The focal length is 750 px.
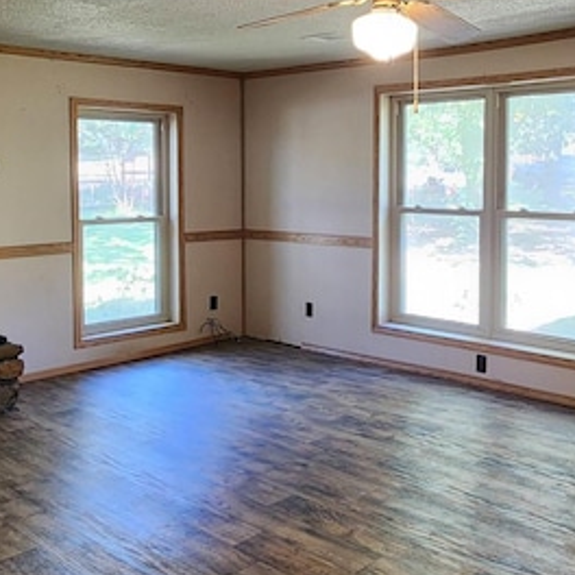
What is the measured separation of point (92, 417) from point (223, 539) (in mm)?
1860

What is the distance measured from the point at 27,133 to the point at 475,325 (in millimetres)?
3464

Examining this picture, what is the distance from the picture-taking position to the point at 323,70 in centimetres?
598

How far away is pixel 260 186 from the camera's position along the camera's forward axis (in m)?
6.68

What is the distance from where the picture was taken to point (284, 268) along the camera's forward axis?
6.58m

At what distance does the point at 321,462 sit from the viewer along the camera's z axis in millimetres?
3940

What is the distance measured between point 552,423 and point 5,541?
117 inches

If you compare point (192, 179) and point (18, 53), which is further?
point (192, 179)

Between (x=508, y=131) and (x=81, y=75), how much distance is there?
10.3 feet

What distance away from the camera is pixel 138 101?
5980mm

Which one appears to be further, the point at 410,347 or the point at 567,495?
the point at 410,347

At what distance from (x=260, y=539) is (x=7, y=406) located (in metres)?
2.41

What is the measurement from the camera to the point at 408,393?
511 centimetres

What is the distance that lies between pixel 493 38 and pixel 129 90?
2.83m

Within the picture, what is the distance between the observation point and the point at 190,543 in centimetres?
314

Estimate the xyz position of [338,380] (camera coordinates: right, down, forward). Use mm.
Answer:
(384, 655, 5470)

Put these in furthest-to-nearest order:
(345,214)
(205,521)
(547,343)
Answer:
(345,214) > (547,343) > (205,521)

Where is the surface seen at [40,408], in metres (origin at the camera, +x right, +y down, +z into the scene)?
(-1.55, 0.75, 4.97)

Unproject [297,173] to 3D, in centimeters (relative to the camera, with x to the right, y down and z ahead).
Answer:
(10, -98, 632)

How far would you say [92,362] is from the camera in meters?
5.96

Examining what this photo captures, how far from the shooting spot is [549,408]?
4690 mm

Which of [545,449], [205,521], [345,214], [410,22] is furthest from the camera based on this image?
[345,214]

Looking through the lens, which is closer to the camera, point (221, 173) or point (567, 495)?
point (567, 495)
